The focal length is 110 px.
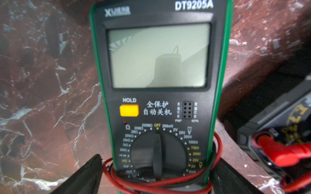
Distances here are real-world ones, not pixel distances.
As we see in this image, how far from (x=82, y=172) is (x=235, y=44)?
0.141 m

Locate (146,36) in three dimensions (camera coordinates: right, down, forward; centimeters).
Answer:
(-0.5, -3.4, 6.6)

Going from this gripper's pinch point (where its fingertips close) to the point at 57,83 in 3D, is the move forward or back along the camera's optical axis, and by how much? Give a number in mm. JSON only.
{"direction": "forward", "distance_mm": 18}

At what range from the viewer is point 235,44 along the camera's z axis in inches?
3.36

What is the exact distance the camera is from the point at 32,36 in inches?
3.99

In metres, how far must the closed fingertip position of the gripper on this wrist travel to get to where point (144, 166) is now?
0.011

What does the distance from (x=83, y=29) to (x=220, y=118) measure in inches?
5.73

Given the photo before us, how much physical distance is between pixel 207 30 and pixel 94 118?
0.128 meters

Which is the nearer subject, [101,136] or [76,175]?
[76,175]

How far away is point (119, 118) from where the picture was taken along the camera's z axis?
0.080 m

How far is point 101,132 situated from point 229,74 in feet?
0.465

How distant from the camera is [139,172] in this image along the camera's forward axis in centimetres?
9.0

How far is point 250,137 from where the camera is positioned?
0.076m

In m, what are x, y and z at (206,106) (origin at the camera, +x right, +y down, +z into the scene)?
(0.034, 0.006, 0.072)

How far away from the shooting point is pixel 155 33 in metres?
0.065

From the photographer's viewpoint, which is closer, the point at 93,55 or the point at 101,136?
the point at 93,55

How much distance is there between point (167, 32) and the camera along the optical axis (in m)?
0.065

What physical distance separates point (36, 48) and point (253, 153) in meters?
0.204

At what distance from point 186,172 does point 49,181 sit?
210 mm

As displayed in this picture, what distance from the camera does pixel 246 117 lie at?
78mm

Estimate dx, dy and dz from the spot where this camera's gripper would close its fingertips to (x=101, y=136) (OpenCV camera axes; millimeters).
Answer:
(-63, -6, 32)

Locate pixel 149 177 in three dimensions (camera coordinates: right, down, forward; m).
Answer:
(-0.005, 0.063, 0.090)

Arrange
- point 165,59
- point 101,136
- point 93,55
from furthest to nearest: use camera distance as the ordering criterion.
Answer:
1. point 101,136
2. point 93,55
3. point 165,59

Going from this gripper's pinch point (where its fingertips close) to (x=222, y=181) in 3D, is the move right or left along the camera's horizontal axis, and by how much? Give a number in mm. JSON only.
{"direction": "right", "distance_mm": 46}

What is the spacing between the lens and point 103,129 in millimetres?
124

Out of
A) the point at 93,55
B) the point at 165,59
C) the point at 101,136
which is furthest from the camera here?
the point at 101,136
